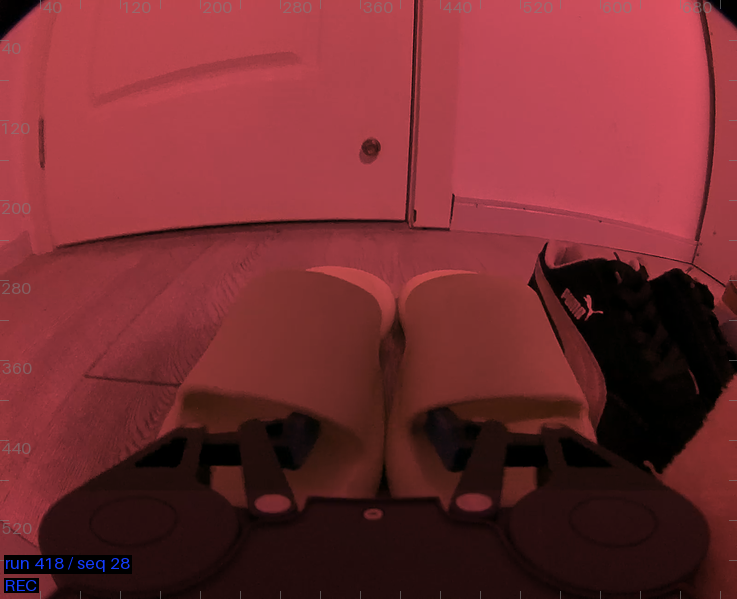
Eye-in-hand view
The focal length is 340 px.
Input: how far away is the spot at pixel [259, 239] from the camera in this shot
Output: About 500 millimeters
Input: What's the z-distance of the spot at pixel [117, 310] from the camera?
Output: About 280 millimeters
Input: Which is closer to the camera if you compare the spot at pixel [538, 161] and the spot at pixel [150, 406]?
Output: The spot at pixel [150, 406]
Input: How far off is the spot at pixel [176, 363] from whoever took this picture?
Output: About 211 millimeters
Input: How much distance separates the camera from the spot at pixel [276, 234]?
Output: About 537 millimeters
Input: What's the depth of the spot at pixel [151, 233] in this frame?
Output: About 570 millimeters
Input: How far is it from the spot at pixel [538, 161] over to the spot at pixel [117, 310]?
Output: About 676 millimeters
